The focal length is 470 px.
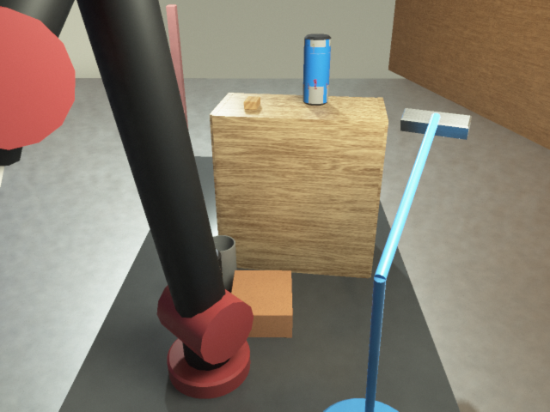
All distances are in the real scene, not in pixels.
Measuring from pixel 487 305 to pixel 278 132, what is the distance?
1.422 meters

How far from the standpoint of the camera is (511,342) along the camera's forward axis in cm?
173.4

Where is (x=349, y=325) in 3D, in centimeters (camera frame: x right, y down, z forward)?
(14.3, 23.0, 90.8)

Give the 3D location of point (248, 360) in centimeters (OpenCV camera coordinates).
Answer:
(-4.4, 26.0, 79.4)

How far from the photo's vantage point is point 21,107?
0.375 m

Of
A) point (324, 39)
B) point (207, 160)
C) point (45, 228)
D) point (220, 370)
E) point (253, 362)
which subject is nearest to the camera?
point (220, 370)

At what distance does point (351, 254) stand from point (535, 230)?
183.8 cm

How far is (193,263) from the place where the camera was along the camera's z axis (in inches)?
25.73

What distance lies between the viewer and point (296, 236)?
1.016 m

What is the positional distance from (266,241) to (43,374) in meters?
1.080

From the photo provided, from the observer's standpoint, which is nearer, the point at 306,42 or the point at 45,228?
the point at 306,42

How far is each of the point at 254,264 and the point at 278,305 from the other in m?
0.203

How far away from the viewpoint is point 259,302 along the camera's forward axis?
0.886m

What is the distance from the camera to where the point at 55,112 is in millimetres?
395

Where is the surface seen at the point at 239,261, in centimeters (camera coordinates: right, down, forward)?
(-8.0, 12.5, 106.8)

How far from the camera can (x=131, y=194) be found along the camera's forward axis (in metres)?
2.816

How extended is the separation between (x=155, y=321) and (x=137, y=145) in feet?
1.575

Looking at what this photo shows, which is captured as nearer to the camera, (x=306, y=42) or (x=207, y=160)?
(x=306, y=42)

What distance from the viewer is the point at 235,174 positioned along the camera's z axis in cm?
96.7

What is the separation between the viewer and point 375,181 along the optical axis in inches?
36.67

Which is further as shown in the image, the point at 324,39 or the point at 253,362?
the point at 324,39

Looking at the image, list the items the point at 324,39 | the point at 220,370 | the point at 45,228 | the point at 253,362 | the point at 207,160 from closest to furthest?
the point at 220,370
the point at 253,362
the point at 324,39
the point at 207,160
the point at 45,228

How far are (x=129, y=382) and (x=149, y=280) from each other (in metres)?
0.283
